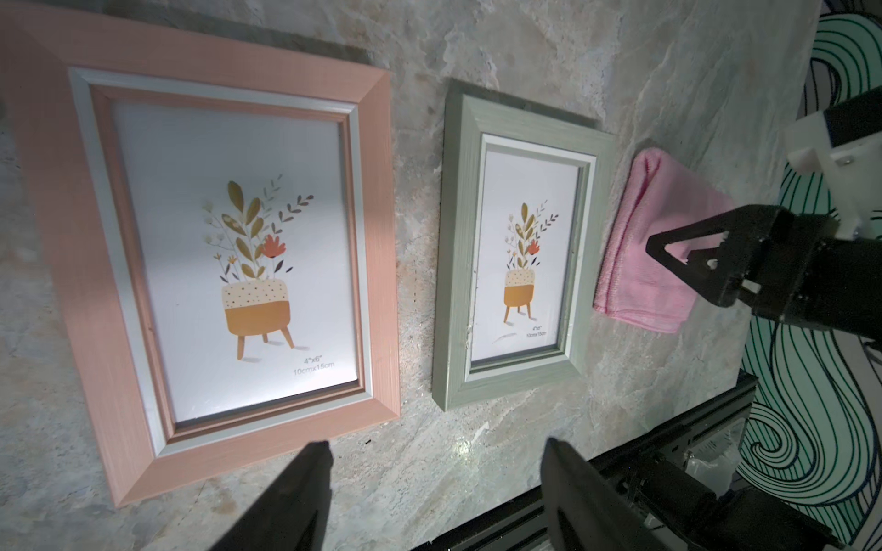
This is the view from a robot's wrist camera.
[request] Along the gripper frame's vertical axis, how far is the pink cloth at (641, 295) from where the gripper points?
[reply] You'd move 2.9in down.
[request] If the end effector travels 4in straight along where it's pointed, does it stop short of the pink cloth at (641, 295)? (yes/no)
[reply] yes
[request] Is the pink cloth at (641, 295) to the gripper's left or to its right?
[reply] Confirmed: right.
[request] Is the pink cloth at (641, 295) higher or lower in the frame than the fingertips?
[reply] In the frame, the pink cloth at (641, 295) appears higher than the fingertips.
